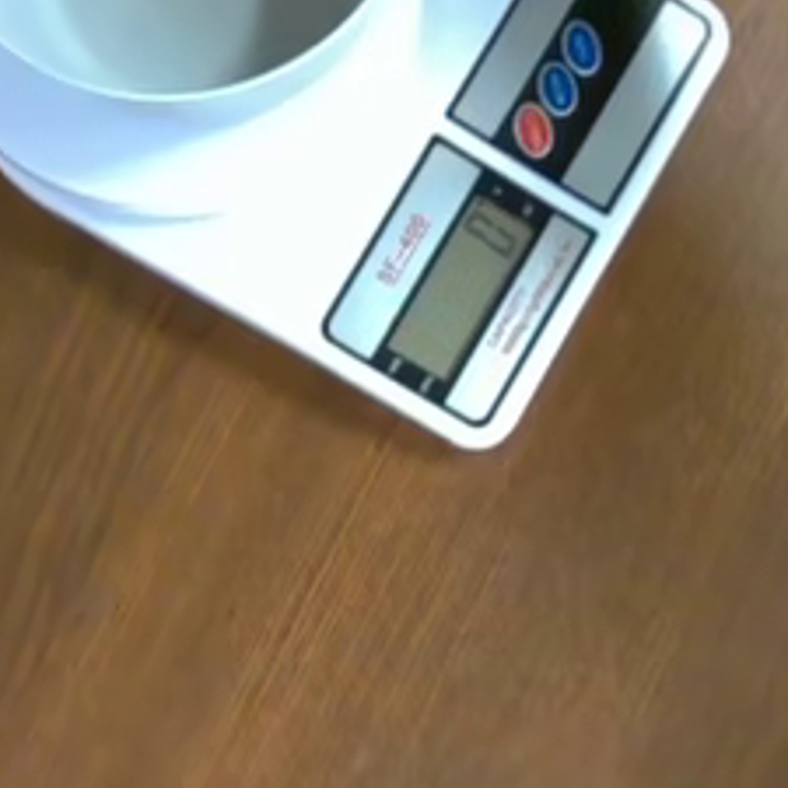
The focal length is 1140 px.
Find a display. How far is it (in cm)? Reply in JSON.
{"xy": [488, 243], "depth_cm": 33.0}
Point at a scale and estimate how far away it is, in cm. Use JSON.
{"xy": [394, 218], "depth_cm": 32.7}
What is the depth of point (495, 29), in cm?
33.2
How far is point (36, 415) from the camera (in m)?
0.344
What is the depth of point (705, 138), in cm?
35.2
